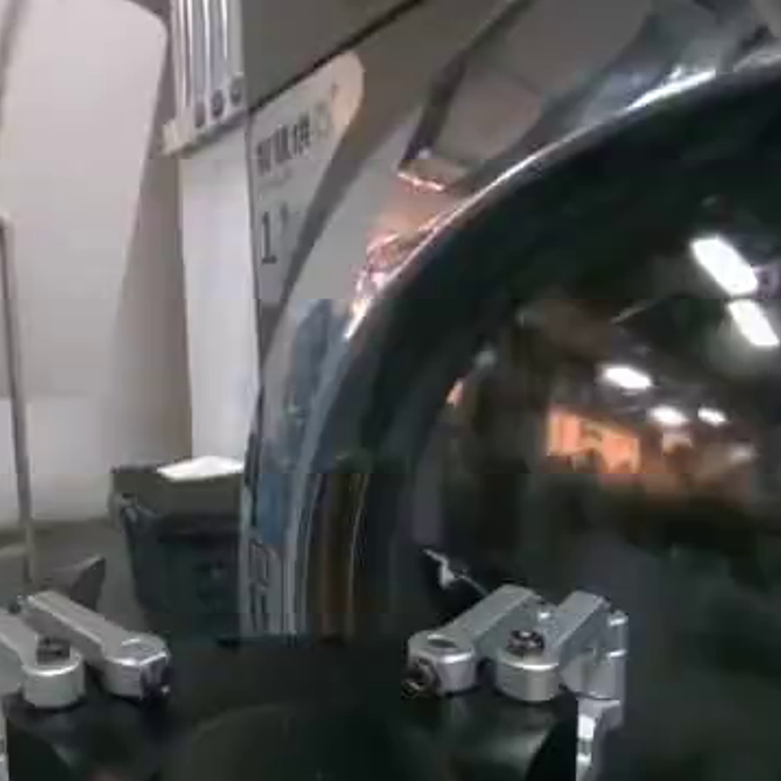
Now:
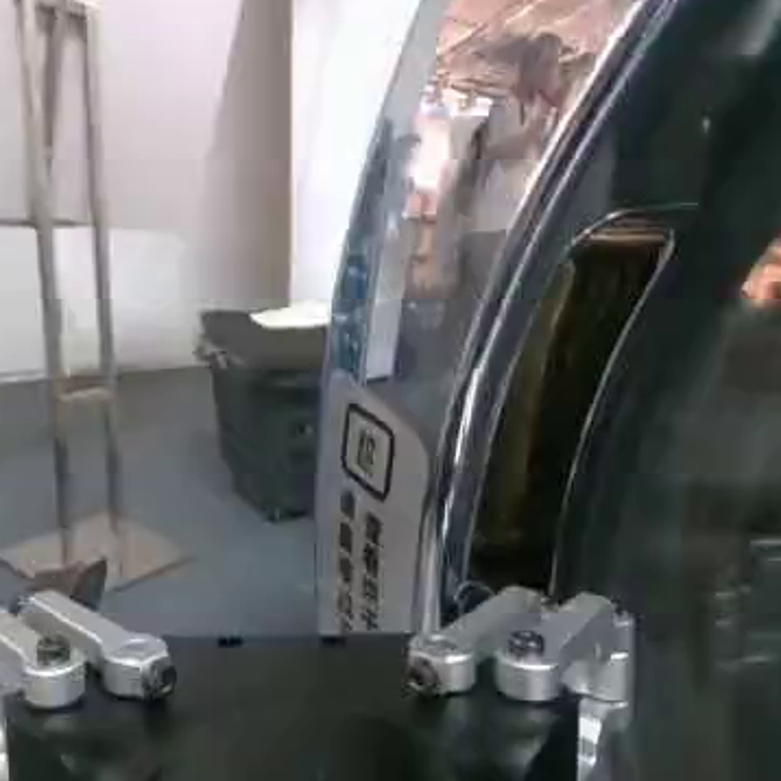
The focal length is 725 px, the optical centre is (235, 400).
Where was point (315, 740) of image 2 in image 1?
on the gripper
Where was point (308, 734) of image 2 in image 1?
on the gripper
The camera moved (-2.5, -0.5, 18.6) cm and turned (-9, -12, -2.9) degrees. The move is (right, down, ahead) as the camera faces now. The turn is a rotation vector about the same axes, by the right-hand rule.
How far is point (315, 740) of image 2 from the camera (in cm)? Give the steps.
In image 1: it moves with the camera, so can't triangulate
Estimated depth ≈ 11.5 cm
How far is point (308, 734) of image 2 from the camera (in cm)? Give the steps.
In image 1: it moves with the camera, so can't triangulate
Estimated depth ≈ 11.7 cm
